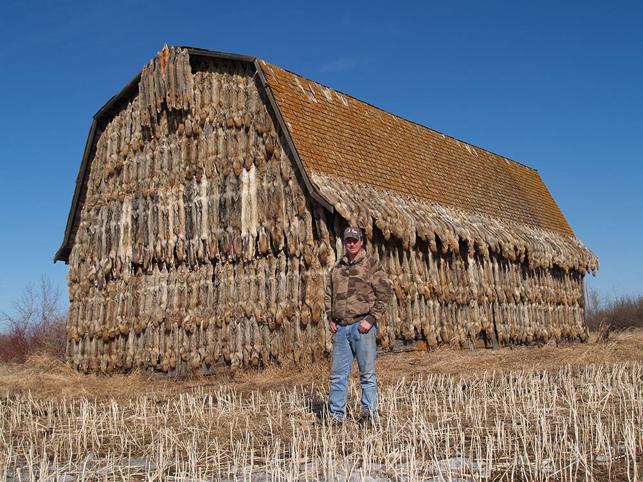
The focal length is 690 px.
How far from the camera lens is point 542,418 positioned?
6.72 m

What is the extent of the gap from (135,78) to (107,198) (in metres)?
3.23

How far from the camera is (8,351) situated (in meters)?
28.5

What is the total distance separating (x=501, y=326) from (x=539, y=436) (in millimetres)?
12187

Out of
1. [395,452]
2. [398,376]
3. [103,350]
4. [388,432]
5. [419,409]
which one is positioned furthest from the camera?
[103,350]

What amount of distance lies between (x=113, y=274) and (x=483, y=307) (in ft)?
31.0

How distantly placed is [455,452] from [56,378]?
12.5 metres

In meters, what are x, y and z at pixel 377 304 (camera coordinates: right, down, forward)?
(0.65, 0.73, 7.98)

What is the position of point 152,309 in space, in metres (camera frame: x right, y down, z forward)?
(-3.96, 1.61, 16.17)

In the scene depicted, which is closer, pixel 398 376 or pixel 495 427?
pixel 495 427

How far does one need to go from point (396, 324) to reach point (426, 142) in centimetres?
810

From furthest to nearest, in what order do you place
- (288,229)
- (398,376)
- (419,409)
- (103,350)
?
1. (103,350)
2. (288,229)
3. (398,376)
4. (419,409)

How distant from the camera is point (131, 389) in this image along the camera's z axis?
1341 centimetres

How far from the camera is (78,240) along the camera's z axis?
734 inches

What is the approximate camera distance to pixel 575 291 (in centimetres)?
2250

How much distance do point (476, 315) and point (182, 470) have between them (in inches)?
506

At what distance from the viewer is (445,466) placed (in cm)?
554

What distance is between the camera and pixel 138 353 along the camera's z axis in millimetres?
16250

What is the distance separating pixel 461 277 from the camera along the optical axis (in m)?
17.0

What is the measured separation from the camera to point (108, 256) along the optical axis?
1762cm

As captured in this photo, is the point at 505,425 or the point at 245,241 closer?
the point at 505,425

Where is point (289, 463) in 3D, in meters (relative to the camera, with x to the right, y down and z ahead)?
(-0.28, 1.90, 5.88)

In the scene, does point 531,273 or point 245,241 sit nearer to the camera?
point 245,241
